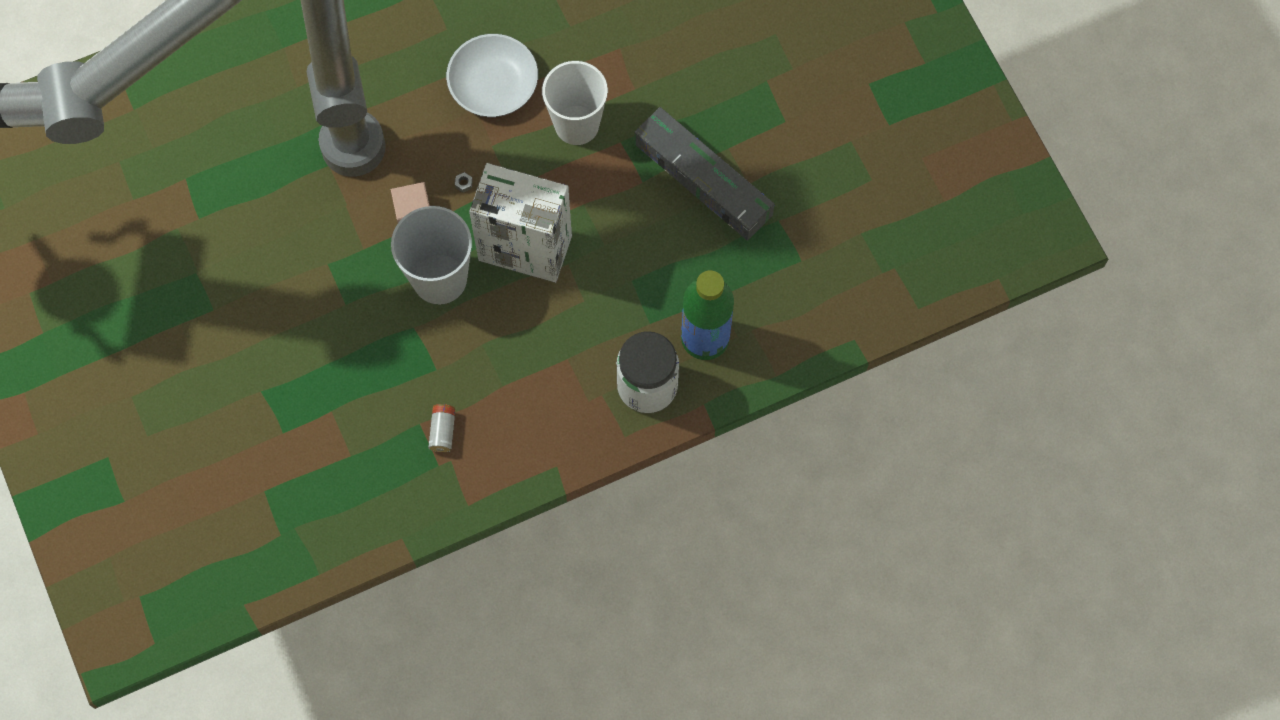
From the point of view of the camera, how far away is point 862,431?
3.323 m

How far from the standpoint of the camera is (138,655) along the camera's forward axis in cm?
241.0

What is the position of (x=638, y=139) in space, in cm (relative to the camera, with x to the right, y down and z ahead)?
(-0.2, -26.4, 258.8)

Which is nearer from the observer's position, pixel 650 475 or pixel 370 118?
pixel 370 118

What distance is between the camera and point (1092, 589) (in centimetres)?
324.4

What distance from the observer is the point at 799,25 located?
2.664 meters

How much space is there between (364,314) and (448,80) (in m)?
0.307

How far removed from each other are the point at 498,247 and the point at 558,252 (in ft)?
0.228

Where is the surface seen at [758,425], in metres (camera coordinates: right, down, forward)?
(0.182, 0.101, 3.325)

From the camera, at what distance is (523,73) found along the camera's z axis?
2.634 m

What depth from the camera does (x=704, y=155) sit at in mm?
2567

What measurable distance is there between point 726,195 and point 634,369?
0.881ft

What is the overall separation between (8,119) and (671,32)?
2.751 feet

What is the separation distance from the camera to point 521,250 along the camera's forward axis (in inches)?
97.92

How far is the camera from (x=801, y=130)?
8.591 ft

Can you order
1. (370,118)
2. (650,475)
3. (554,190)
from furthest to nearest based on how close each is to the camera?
(650,475), (370,118), (554,190)

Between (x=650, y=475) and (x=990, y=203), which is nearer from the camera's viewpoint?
(x=990, y=203)
